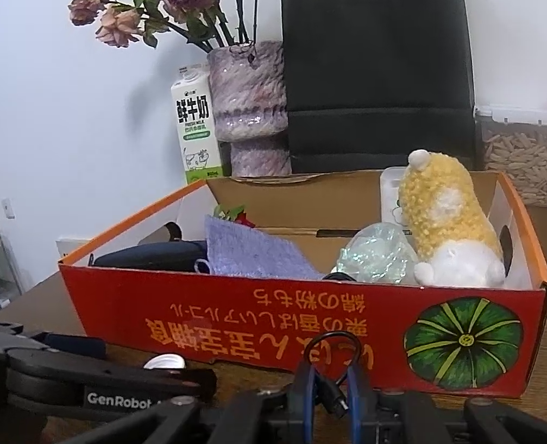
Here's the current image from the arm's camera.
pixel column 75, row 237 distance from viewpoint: 1.202 meters
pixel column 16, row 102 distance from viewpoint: 1.146 meters
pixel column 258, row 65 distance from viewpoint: 0.572 meters
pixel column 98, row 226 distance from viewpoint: 1.108 meters
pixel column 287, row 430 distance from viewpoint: 0.084 meters
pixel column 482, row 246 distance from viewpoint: 0.221 meters
